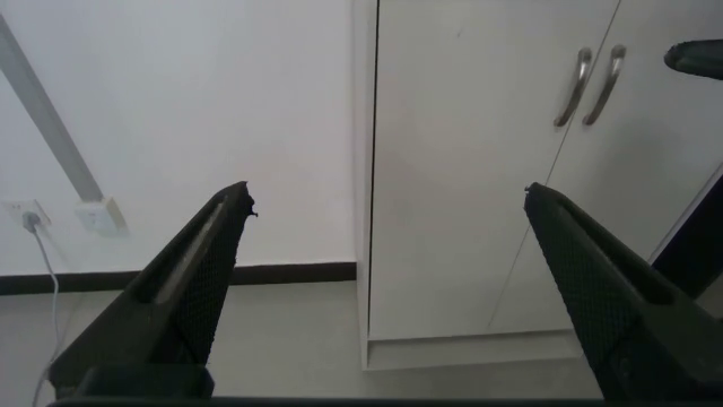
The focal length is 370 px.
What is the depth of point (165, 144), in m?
0.631
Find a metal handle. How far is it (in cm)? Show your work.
Location: (583, 68)
Edge pixels: (562, 125), (589, 47)
Apparent span = √((589 − 562)² + (125 − 47)²) = 83 px
Real span ≈ 7.7 cm
Depth = focal length × real span / apparent span = 370 × 7.7 / 83 = 34.3 cm
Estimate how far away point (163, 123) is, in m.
0.609
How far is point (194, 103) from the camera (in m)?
0.594
